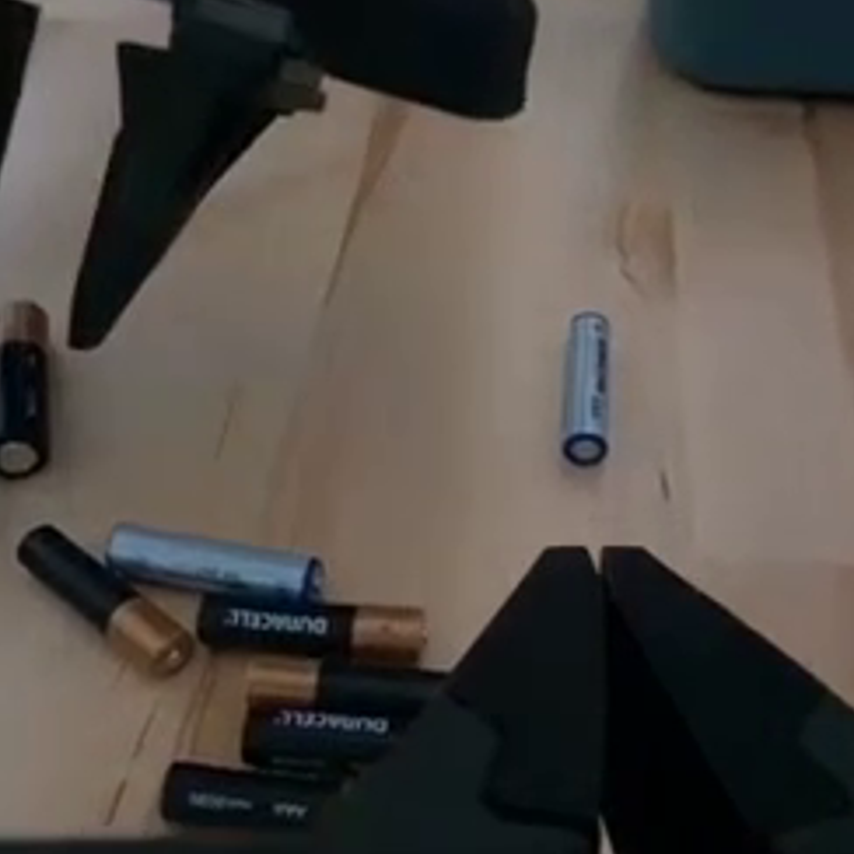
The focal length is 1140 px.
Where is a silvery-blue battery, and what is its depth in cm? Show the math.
Location: (201, 565)
Endpoints: (105, 548), (323, 585)
Span in the image = √((323 - 105)² + (585 - 548)²) = 221 px
Actual span ≈ 4.4 cm
Distance from the camera = focal length · actual span / span in the image = 1140 · 4.4 / 221 = 22.7 cm
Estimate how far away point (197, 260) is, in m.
0.310
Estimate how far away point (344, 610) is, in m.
0.213
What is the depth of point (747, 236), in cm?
32.0
